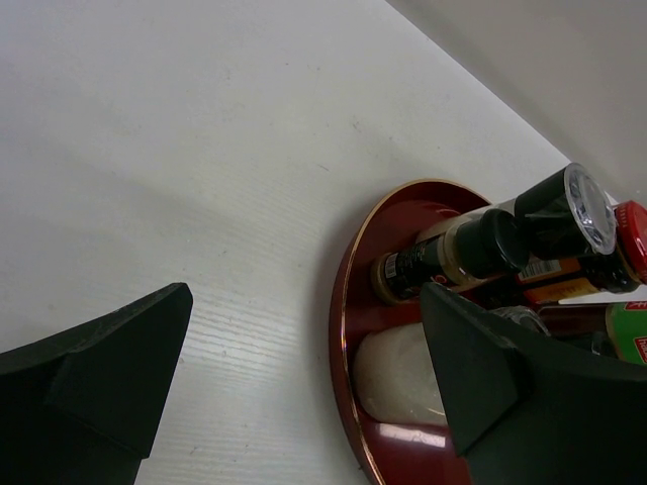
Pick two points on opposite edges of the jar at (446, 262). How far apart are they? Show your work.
Actual span ≈ 10.5 cm
Endpoints: (375, 289), (519, 235)
Span in the image = sqrt((519 - 375)^2 + (289 - 235)^2) = 154 px
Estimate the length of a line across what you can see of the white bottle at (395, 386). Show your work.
Actual span ≈ 5.8 cm
Endpoints: (382, 332), (405, 424)
Span in the image = sqrt((405 - 382)^2 + (424 - 332)^2) = 95 px
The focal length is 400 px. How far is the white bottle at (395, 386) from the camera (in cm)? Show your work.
Depth = focal length * actual span / span in the image = 400 * 5.8 / 95 = 24.4 cm
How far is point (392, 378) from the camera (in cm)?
23.6
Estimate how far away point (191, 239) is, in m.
0.23
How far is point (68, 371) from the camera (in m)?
0.08
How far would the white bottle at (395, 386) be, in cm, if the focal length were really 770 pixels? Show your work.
Depth = focal length * actual span / span in the image = 770 * 5.8 / 95 = 47.0 cm
